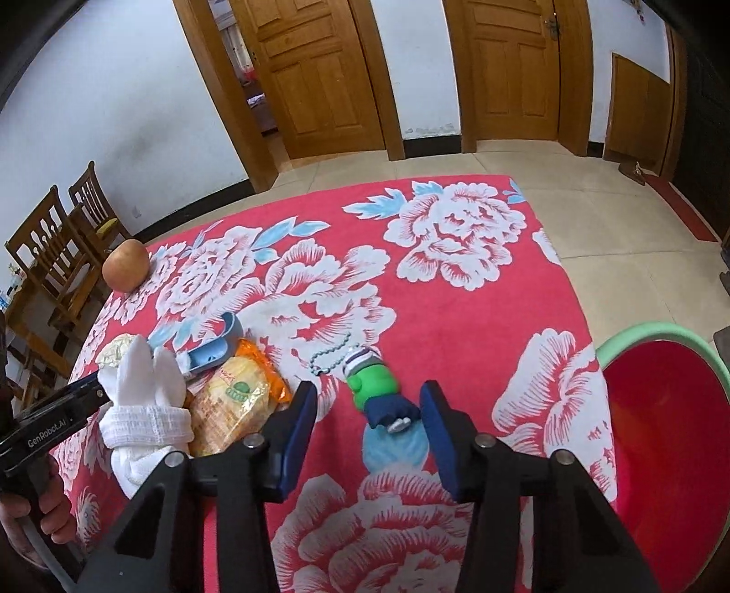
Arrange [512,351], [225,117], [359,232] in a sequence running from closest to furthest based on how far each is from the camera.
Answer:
[512,351], [359,232], [225,117]

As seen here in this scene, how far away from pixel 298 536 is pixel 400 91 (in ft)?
5.533

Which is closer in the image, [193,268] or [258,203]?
[193,268]

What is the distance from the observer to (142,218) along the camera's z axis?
1.621 m

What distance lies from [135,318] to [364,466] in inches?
11.43

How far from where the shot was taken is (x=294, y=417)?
3.64 inches

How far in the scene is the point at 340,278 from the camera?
7.49 inches

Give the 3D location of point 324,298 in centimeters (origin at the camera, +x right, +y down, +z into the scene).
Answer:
(-2.7, -1.2, 18.2)

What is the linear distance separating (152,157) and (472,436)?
2202mm

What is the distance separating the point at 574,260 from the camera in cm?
81.5

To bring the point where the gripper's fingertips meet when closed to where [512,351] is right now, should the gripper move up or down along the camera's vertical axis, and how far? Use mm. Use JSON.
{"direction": "up", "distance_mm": 19}

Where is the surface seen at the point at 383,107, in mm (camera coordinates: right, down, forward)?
(96, -1153, 1224)

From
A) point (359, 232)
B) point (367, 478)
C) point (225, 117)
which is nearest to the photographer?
point (367, 478)

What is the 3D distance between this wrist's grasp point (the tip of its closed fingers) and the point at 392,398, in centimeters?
1.8

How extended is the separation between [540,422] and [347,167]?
1.756 m

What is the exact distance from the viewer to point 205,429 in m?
0.119

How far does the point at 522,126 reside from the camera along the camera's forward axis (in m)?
1.394

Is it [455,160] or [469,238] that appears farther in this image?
[455,160]

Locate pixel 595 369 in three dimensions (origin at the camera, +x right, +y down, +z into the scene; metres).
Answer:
(0.124, 0.028, 0.112)

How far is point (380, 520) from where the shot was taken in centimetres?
9.9

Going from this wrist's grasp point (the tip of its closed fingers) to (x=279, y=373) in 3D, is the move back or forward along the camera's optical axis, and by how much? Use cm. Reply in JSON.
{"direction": "forward", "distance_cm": 2.6}

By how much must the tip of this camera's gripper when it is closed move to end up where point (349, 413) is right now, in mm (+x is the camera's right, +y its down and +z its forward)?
(-9, 11, 4)

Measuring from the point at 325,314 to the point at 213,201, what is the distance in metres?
1.973

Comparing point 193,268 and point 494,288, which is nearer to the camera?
point 494,288

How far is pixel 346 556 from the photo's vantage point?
0.090m

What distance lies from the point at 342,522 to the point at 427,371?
0.085 metres

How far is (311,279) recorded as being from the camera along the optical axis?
196mm
